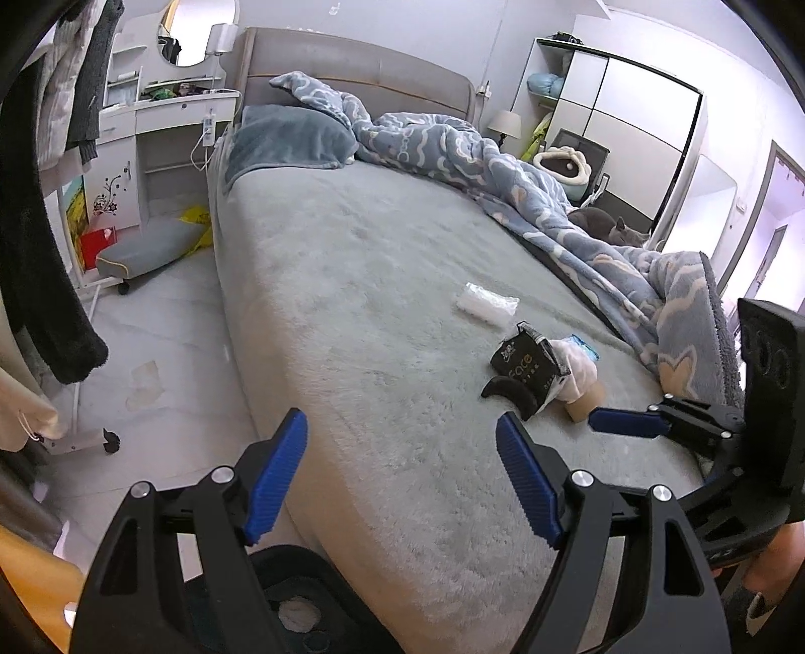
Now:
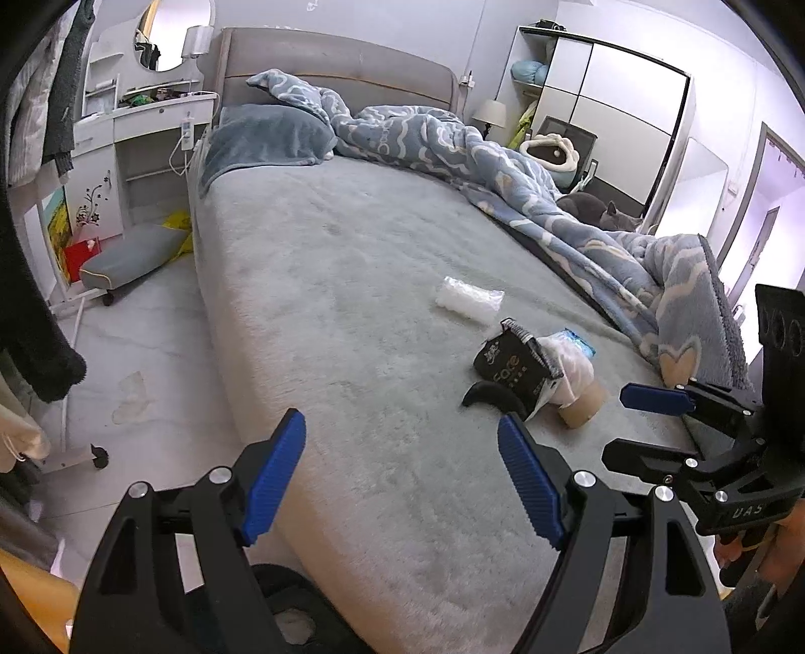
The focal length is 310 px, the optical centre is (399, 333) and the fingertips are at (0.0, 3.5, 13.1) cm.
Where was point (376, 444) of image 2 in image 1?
[406, 427]
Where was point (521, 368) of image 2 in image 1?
[534, 365]
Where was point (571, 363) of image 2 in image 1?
[577, 363]
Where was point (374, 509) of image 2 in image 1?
[404, 484]
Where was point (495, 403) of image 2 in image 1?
[509, 396]
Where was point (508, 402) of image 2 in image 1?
[521, 395]
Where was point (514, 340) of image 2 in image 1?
[528, 341]
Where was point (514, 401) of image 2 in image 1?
[527, 394]
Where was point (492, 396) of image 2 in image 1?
[507, 389]
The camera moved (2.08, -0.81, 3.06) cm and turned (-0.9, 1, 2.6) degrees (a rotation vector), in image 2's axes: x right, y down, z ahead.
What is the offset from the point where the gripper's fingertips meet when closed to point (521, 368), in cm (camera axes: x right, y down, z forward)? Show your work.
In image 1: (534, 365)
Lens distortion: small
Corrected for the turn = (534, 365) rotated by (0.9, -1, -2.6) degrees = (529, 354)
Shift in y = 354 − 368 = -14 px
Pixels from centre = 354 − 333 = 21 px
Depth = (focal length × move down − pixels from centre × move ahead) / shift = (310 × (-0.81) − 21 × 3.06) / (-14) = (-251.1 − 64.26) / (-14) = -315.36 / (-14) = 22.5 cm
Right of the camera ≈ 9.5 cm
Down from the camera ≈ 2.7 cm
Offset = (right, down, depth) − fingertips = (9.5, 2.7, 22.5) − (0.0, 3.5, 13.1) = (9.5, -0.8, 9.4) cm
Between the fingers? no
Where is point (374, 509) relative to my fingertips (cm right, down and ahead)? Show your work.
In image 1: (404, 484)
Lens distortion: too large to triangulate
Estimated depth ≈ 17.4 cm
Right of the camera ≈ -1.6 cm
Down from the camera ≈ 11.2 cm
Offset = (right, down, depth) − fingertips = (-1.6, 11.2, 17.4) − (0.0, 3.5, 13.1) = (-1.6, 7.7, 4.3) cm
Between the fingers? no
